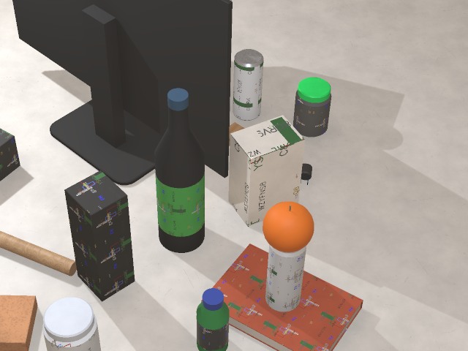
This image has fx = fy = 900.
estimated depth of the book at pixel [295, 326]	1.35 m
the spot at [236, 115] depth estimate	1.70 m
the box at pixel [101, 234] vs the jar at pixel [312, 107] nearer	The box
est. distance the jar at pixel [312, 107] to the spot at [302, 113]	0.03 m
